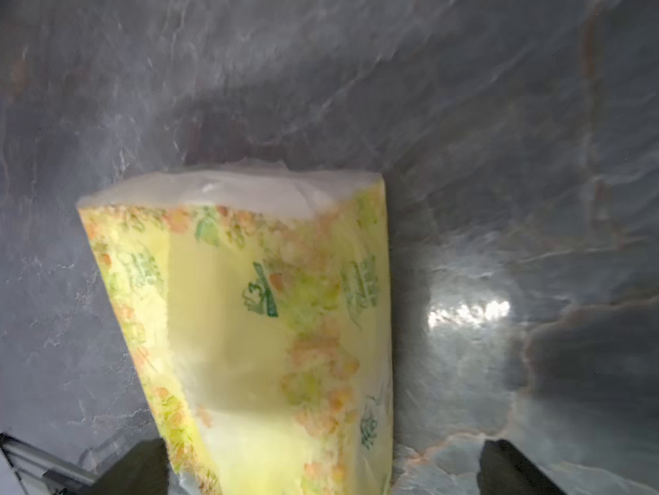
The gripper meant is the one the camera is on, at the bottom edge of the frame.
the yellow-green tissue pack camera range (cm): 8.8
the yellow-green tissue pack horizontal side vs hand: left
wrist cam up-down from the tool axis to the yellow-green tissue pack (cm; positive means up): +4.8
